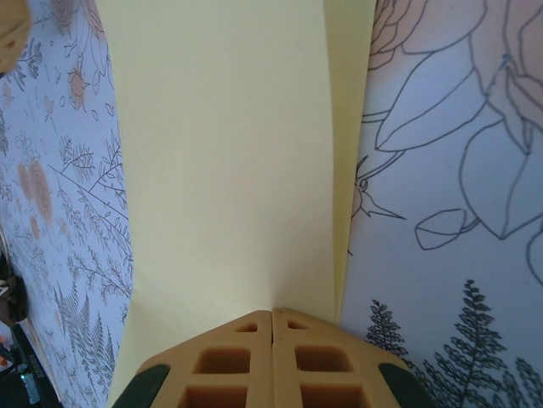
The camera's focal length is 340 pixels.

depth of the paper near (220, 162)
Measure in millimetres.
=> 92
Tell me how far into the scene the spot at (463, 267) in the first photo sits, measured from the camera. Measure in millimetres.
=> 58
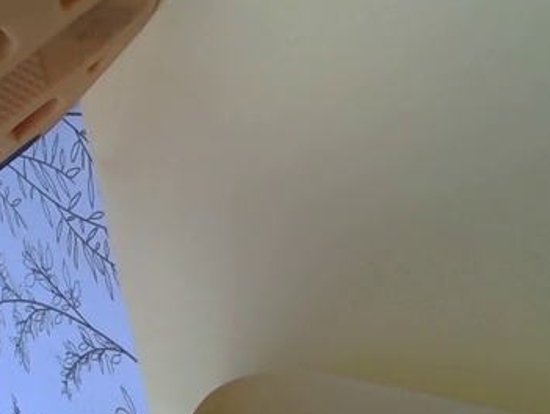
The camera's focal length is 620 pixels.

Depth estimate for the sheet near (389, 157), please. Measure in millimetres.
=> 70
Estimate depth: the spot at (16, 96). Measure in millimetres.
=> 87
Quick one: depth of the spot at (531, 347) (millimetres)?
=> 63
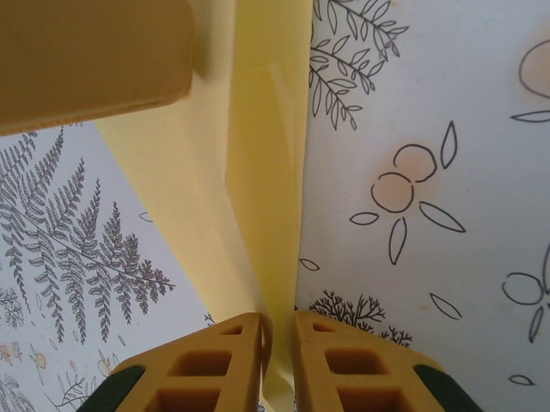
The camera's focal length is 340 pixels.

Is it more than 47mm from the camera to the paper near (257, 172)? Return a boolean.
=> True
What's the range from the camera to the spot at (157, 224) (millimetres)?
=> 118
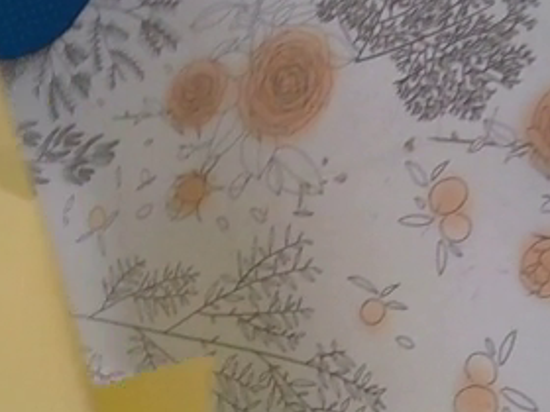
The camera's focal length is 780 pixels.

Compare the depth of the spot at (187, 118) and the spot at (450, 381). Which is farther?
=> spot at (187, 118)
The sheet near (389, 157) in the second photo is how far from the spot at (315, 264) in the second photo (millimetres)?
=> 17
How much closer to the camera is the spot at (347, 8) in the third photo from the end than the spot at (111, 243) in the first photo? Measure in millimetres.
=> 96
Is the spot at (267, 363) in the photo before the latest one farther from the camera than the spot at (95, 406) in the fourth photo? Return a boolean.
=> False
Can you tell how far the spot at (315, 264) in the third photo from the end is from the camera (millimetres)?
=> 80
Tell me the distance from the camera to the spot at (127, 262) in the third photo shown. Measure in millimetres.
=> 129
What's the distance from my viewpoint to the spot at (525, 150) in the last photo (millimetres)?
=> 216
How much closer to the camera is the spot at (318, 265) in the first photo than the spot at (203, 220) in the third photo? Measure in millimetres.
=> 29
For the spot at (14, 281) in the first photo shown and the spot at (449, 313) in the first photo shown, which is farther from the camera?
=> spot at (14, 281) in the first photo shown
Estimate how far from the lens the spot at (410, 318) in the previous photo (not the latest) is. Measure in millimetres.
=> 79
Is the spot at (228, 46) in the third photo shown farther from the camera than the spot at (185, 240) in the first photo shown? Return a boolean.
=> False
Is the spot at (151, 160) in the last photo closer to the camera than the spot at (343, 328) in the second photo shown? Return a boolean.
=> False
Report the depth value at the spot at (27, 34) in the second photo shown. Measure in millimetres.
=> 62
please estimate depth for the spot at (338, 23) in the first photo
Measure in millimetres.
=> 62
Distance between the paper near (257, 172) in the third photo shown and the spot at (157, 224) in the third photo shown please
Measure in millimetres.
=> 47
